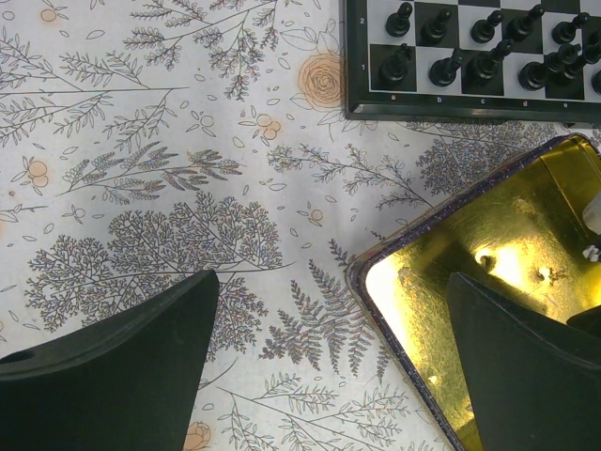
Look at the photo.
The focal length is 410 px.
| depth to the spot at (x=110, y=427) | 8.2 centimeters. |
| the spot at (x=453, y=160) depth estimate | 27.9 centimeters. |
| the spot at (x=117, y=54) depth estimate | 27.1 centimeters. |
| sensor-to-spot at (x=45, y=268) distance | 26.0 centimeters. |
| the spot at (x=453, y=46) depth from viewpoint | 26.6 centimeters. |
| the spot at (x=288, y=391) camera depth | 26.3 centimeters. |
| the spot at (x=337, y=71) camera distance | 27.8 centimeters. |
